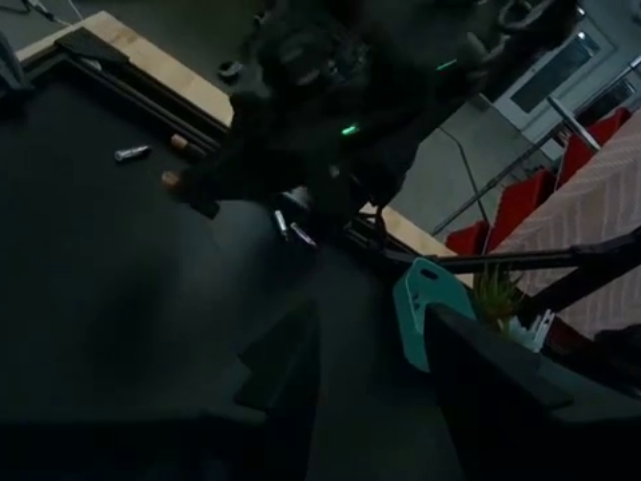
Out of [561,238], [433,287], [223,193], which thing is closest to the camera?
[223,193]

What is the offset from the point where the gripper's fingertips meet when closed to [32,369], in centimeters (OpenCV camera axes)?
(-20.8, 6.7, 18.5)

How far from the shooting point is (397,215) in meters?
0.791

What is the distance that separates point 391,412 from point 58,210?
38.8 centimetres

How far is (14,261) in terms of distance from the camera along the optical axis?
0.332 meters

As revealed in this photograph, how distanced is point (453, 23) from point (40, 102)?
0.403 m

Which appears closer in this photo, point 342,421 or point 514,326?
point 342,421

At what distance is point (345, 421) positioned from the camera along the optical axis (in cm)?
42.7

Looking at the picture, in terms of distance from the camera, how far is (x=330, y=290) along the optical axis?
0.542 metres

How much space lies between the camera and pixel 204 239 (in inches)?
18.29

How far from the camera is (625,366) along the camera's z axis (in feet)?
2.496

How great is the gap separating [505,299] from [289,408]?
577 mm

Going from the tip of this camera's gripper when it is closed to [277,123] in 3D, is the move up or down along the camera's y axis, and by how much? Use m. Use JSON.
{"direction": "up", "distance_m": 0.099}

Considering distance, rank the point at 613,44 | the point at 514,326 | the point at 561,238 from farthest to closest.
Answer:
the point at 613,44
the point at 561,238
the point at 514,326

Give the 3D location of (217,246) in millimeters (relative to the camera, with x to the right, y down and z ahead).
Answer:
(-111, 7, 470)

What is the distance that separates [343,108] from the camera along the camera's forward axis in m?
0.291

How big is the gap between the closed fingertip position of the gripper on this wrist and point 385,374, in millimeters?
424

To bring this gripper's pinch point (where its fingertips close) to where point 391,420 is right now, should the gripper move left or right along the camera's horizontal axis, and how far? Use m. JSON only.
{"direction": "right", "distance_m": 0.065}

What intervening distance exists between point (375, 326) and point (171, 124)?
13.95 inches

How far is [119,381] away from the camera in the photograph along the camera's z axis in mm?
324

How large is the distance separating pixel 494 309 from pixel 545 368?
0.549 m

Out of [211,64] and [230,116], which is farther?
[211,64]

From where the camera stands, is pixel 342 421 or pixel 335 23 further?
pixel 342 421

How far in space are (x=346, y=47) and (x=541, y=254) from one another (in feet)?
1.553

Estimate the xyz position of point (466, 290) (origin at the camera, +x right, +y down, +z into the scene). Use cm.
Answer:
(21.8, 7.5, 63.7)

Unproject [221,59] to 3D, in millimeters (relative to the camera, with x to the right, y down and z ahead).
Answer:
(-570, -1039, 2498)

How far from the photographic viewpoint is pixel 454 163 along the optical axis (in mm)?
4219
